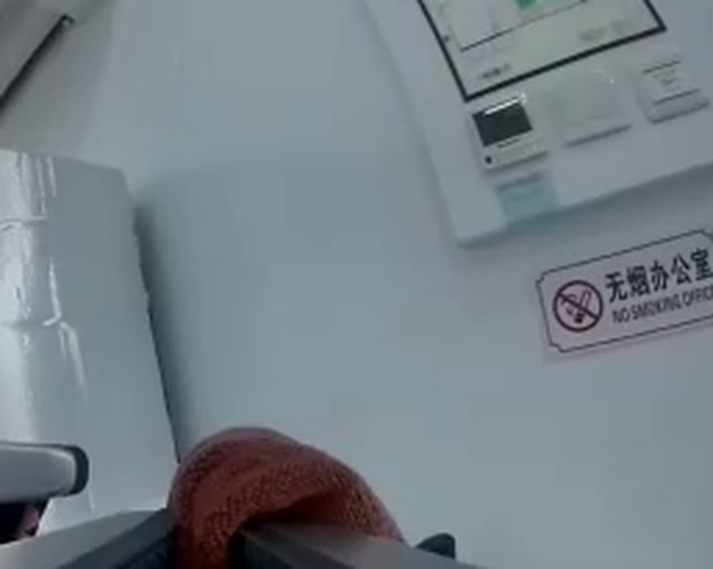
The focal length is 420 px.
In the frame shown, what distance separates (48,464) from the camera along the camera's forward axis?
0.474 feet

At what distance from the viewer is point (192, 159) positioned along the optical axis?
0.801 m

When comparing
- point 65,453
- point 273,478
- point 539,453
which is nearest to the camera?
point 273,478

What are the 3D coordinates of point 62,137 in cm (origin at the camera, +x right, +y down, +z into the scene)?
(-82.4, -45.9, 99.2)

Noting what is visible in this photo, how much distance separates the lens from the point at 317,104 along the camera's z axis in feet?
2.327

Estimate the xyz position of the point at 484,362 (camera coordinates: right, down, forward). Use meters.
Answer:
(0.181, 0.106, 0.610)

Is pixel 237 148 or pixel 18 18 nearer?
pixel 237 148

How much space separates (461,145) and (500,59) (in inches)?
5.24

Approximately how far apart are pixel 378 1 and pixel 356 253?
0.410m

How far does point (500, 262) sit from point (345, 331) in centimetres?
25.0

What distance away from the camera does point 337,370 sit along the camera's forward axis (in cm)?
68.0

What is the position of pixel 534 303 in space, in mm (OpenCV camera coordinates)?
(242, 24, 594)

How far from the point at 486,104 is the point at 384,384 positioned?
421 millimetres

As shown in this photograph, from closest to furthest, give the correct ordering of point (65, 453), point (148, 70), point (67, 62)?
point (65, 453), point (148, 70), point (67, 62)

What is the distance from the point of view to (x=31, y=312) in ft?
1.674

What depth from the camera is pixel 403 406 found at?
64.1 centimetres

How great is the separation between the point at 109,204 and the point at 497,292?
0.695m

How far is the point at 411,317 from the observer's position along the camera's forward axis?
2.121 ft

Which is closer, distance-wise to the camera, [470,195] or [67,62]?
[470,195]

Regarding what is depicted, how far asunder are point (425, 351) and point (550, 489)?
0.260 meters

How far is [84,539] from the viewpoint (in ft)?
0.225

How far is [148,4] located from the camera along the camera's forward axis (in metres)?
0.877

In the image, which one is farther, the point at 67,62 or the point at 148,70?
the point at 67,62
